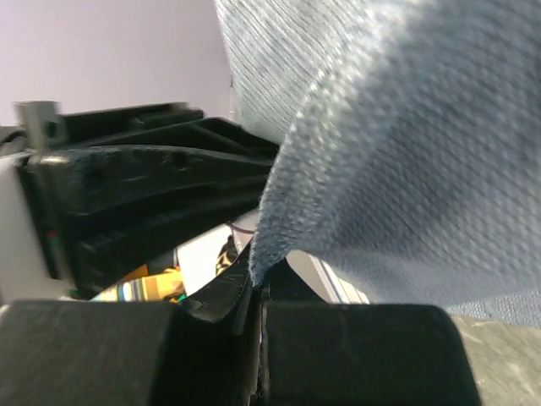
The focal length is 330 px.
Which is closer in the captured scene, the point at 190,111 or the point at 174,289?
the point at 190,111

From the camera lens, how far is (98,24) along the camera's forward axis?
64.0 cm

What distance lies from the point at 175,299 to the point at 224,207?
2559mm

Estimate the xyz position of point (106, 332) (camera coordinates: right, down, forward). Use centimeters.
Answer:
(-1.7, 1.3, 3.3)

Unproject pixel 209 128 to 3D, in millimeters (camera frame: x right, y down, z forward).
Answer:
(-37, -40, 182)

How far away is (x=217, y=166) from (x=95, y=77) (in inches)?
28.50

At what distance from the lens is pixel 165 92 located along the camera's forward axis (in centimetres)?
79.8

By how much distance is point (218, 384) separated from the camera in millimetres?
56

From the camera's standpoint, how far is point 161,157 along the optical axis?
0.427 feet

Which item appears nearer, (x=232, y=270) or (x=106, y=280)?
(x=232, y=270)

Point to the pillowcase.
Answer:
[406, 127]

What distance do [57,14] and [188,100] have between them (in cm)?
30.7

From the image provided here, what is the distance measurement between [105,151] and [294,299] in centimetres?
8.5

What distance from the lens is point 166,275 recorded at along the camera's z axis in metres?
2.646

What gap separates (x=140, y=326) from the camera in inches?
1.29

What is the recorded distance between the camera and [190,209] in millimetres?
144

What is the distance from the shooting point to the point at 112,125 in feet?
0.512

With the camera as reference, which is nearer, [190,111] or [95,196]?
[95,196]
